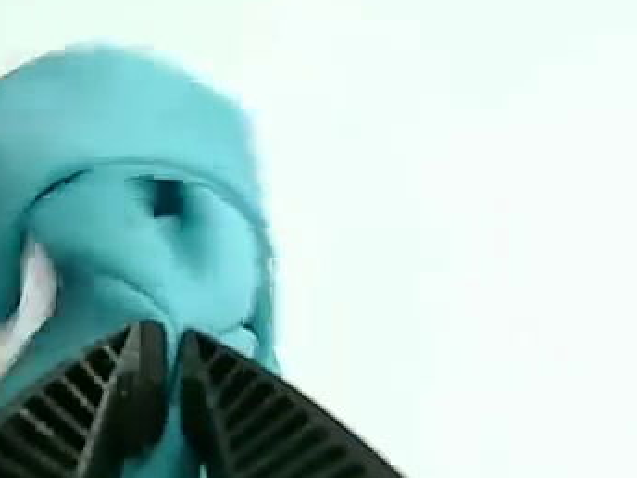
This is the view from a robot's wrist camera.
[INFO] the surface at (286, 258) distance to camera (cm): 36.7
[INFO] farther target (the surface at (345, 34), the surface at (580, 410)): surface at (345, 34)
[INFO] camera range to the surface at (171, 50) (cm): 40.5
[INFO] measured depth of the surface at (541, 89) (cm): 37.7
